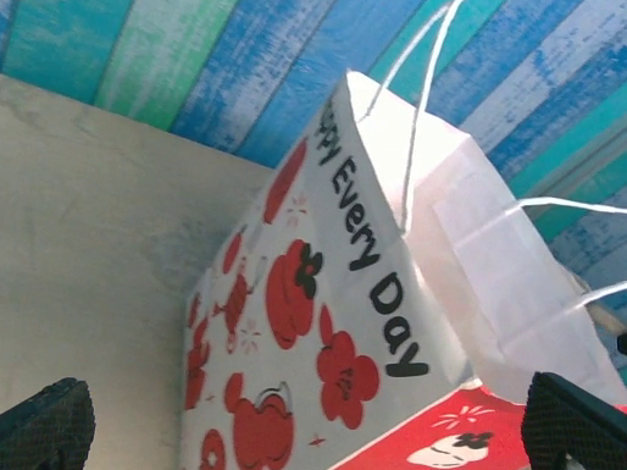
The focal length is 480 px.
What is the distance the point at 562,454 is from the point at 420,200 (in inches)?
11.32

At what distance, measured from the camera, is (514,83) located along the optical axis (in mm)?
685

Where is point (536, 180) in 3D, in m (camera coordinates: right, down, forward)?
(0.405, -0.100, 0.871)

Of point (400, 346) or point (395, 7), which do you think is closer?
point (400, 346)

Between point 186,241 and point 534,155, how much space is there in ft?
2.04

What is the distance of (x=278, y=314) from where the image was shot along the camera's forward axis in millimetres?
258

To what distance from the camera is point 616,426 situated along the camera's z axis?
0.07m

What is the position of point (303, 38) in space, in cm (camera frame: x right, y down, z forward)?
(-1.2, -23.0, 55.7)

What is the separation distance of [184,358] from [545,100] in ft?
2.11

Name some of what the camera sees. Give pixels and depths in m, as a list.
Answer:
- bag (315, 346): 0.224 m

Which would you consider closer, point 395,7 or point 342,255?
point 342,255

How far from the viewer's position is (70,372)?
0.34m

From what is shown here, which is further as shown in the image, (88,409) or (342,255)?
(342,255)

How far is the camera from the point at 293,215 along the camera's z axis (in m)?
0.27

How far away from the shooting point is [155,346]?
0.39 metres

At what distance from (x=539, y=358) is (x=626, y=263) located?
62.3 centimetres

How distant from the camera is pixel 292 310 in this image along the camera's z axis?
9.71 inches

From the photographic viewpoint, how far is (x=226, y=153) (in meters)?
0.63
